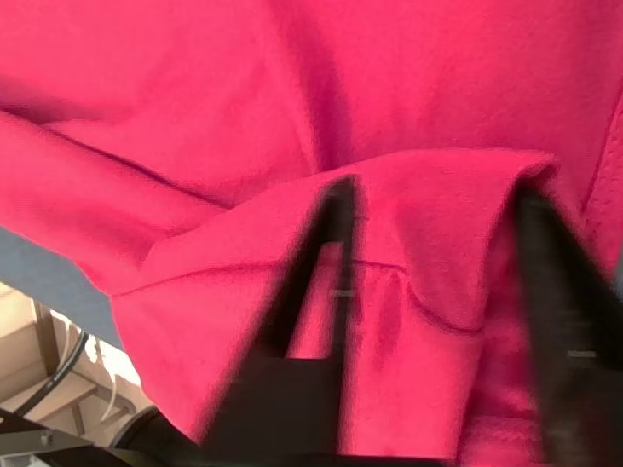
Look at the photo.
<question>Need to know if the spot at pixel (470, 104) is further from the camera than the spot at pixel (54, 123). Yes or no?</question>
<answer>no</answer>
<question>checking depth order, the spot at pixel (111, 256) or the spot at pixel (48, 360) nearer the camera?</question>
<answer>the spot at pixel (111, 256)</answer>
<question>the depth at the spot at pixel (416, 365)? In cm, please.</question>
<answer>roughly 14.4 cm</answer>
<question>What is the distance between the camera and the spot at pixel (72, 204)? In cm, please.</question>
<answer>roughly 24.8 cm</answer>
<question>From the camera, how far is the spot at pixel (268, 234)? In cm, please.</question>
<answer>roughly 17.8 cm</answer>
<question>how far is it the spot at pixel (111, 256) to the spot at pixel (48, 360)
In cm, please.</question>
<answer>roughly 178.2 cm</answer>
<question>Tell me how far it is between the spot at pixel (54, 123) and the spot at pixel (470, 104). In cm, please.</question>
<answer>roughly 19.1 cm</answer>
